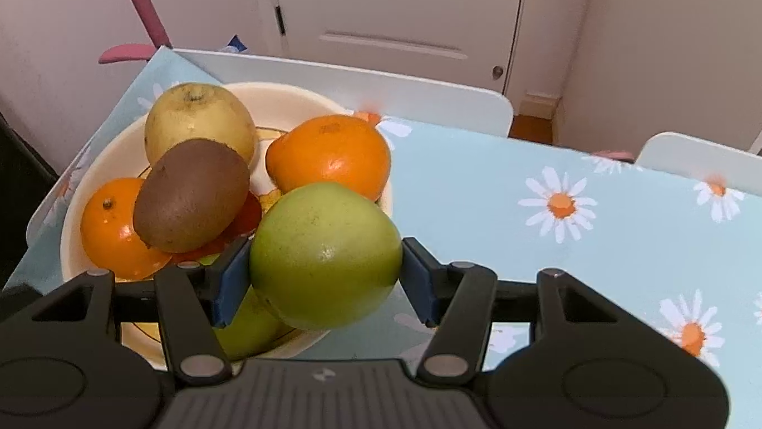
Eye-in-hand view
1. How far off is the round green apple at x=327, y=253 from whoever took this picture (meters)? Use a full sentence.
Looking through the camera, the round green apple at x=327, y=253 is about 0.117 m away.
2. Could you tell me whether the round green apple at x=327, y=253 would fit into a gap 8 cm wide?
Yes.
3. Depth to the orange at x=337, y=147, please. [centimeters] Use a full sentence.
The depth of the orange at x=337, y=147 is 19.6 cm.
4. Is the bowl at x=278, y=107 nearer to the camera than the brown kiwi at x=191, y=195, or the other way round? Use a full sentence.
Comparing the brown kiwi at x=191, y=195 with the bowl at x=278, y=107, the nearer to the camera is the brown kiwi.
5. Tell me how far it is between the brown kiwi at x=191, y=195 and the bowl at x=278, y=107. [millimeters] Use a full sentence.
As the crow flies, the brown kiwi at x=191, y=195 to the bowl at x=278, y=107 is 115 mm.
